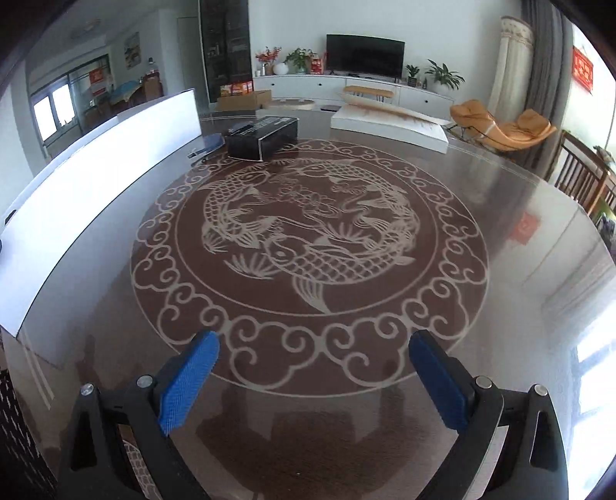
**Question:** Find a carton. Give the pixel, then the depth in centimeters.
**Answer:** column 261, row 137, 26 cm

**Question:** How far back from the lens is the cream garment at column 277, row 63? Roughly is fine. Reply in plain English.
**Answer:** I don't see any cream garment in this image.

